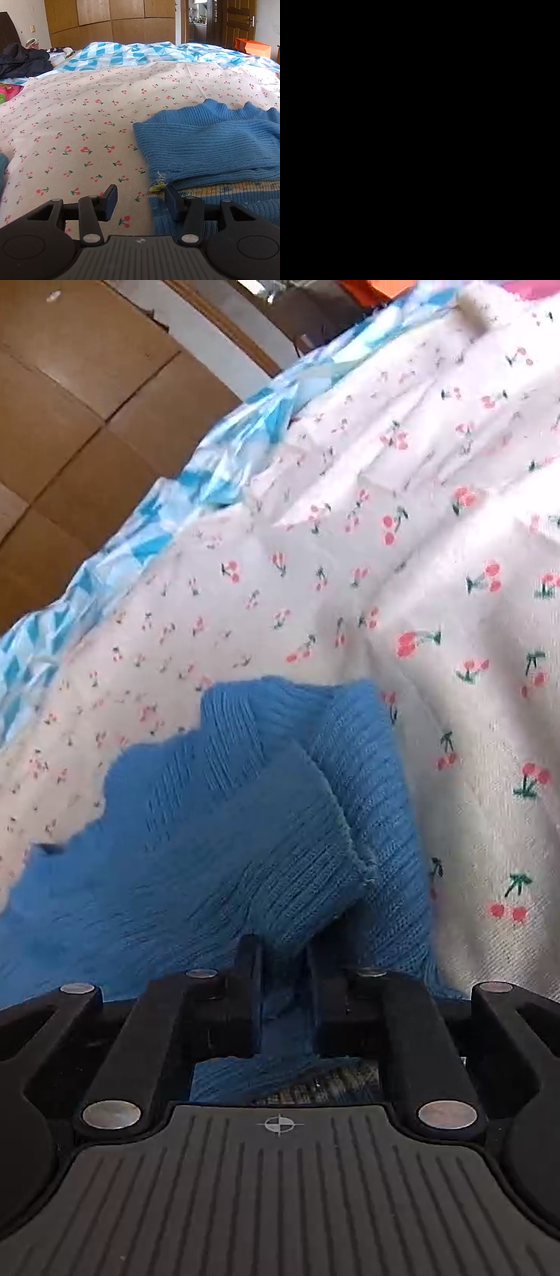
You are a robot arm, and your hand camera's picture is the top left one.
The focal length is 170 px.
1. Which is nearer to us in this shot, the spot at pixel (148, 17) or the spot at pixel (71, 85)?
the spot at pixel (71, 85)
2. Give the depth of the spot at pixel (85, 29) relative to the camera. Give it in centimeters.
171 centimeters
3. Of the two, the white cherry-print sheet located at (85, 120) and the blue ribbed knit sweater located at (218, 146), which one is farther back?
the white cherry-print sheet
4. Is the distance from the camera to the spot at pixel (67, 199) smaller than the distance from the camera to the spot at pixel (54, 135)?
yes
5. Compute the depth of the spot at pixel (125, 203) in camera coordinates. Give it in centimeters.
17 centimeters
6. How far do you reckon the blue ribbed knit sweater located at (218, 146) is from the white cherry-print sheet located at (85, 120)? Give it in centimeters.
23 centimeters
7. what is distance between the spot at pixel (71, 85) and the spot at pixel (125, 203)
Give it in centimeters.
40 centimeters
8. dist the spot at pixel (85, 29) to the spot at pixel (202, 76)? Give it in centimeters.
197 centimeters
